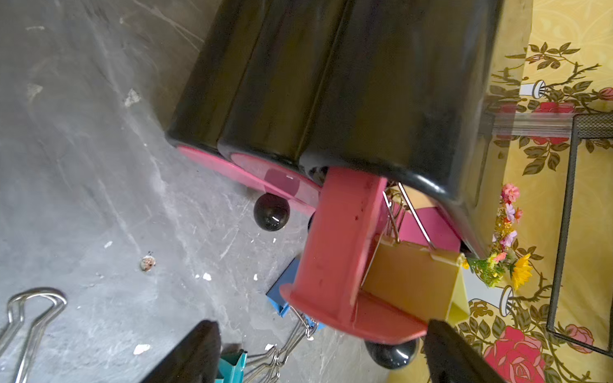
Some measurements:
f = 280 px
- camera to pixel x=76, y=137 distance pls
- 15.9 cm
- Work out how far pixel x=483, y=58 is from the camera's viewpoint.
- 9.7 cm
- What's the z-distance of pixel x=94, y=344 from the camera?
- 18.4 cm
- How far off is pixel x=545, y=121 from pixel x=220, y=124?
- 85.3 cm
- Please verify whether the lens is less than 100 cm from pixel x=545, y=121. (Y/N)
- Y
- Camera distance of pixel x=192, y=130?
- 16.1 cm
